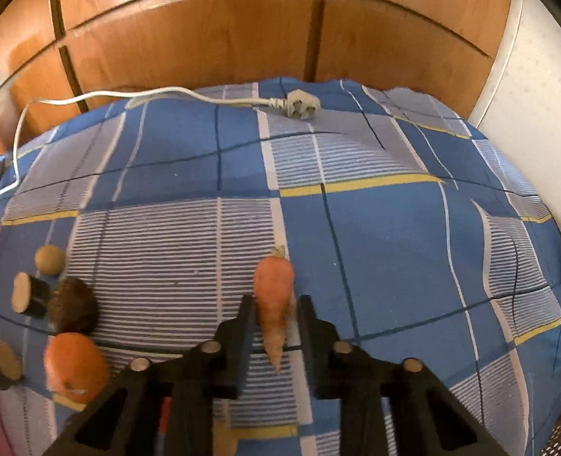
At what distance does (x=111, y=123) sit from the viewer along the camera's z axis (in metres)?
0.221

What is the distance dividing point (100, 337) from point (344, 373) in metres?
0.140

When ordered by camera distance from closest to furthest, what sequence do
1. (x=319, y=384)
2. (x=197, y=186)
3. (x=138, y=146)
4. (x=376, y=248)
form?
(x=319, y=384) < (x=376, y=248) < (x=197, y=186) < (x=138, y=146)

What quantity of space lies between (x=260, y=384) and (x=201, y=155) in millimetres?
178

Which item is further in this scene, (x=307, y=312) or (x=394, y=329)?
(x=394, y=329)

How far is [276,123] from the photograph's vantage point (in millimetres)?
183

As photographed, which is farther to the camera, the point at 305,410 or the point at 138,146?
the point at 138,146

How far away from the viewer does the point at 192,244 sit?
14.6 centimetres

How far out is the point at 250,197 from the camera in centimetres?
17.1

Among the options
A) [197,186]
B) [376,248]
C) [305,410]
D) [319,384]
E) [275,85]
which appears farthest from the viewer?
[275,85]

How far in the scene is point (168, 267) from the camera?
135 millimetres

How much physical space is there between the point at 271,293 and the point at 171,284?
63 millimetres

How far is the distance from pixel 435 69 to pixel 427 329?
0.428m

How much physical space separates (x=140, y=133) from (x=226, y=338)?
230mm

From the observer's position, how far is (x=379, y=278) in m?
0.140

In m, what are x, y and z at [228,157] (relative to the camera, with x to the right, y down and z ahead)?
(-0.042, -0.059, 0.186)

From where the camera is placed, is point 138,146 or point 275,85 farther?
point 275,85

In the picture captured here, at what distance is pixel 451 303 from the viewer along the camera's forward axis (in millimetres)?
131

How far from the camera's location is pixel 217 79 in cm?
29.3

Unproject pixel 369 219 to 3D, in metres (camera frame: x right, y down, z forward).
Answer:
(0.065, -0.007, 0.162)

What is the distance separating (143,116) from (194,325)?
0.758ft

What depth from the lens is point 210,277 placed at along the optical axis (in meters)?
0.134

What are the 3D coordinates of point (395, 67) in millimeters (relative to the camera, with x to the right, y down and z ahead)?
(191, -269, 290)
